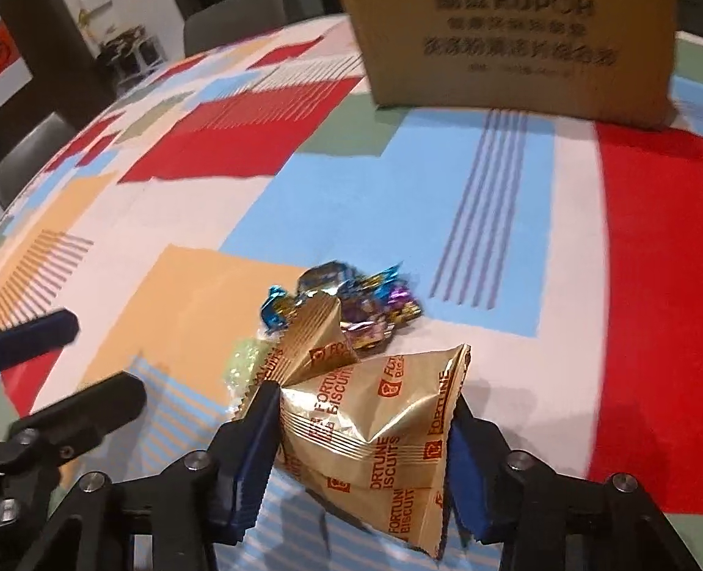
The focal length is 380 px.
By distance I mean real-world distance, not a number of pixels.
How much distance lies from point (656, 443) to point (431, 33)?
0.26 meters

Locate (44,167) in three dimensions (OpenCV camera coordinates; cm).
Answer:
(-79.1, -30.3, 69.3)

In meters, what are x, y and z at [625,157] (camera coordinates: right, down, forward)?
(0.173, -0.082, 0.183)

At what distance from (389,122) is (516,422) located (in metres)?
0.23

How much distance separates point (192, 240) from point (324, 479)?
0.20 meters

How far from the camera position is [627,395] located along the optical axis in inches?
4.35

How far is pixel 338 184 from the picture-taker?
0.759 feet

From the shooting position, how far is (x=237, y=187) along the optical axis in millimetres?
266

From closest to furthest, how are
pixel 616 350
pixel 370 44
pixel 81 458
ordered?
pixel 616 350 < pixel 81 458 < pixel 370 44

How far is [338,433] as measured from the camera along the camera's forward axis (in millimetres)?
97

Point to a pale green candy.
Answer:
[246, 361]

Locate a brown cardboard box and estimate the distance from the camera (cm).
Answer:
[506, 25], 18.2 cm

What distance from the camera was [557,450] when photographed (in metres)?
0.11

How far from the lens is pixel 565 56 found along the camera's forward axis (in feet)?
0.60

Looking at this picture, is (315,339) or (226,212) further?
(226,212)

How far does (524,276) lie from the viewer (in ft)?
0.51

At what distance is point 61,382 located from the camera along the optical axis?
197 mm

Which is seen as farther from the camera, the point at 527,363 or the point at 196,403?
the point at 196,403

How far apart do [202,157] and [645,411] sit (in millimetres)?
372
